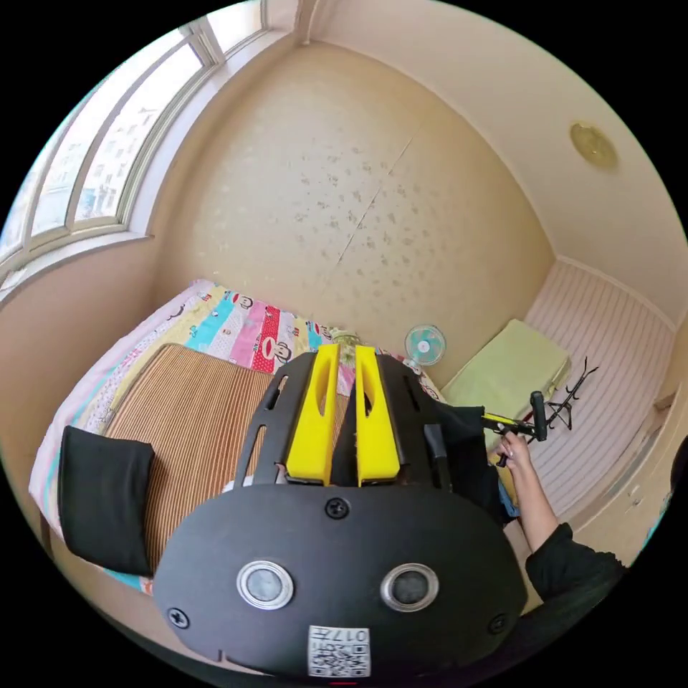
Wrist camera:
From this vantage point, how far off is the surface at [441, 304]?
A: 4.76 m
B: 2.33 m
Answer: B
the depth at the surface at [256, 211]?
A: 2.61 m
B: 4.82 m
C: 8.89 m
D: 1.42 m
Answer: D
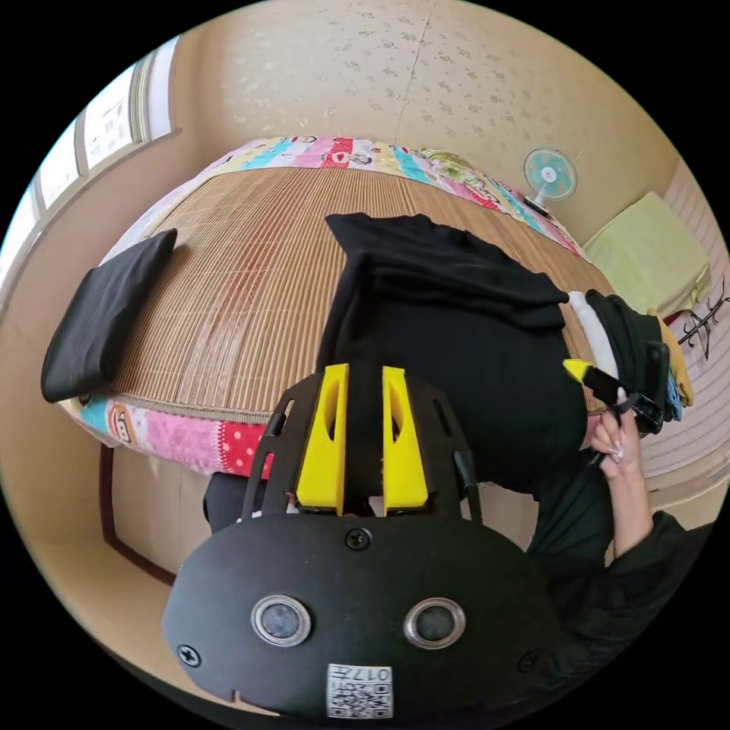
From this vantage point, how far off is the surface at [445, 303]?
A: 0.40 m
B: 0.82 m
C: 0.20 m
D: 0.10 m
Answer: A
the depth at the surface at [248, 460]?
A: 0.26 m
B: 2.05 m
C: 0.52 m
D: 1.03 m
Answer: A
